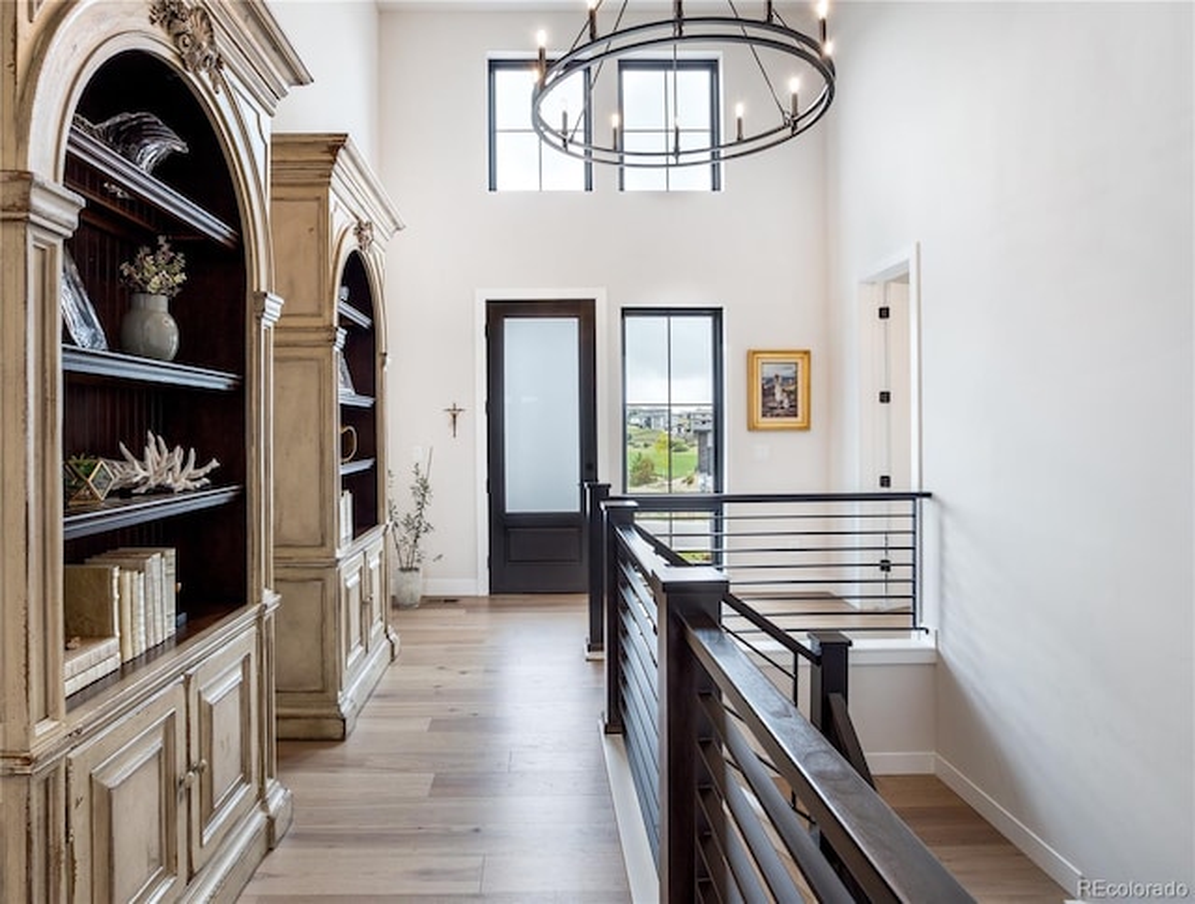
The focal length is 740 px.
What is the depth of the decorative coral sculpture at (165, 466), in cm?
204.5
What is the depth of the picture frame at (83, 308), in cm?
179.7
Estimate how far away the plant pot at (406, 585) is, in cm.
553.9
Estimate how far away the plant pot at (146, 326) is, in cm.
203.1
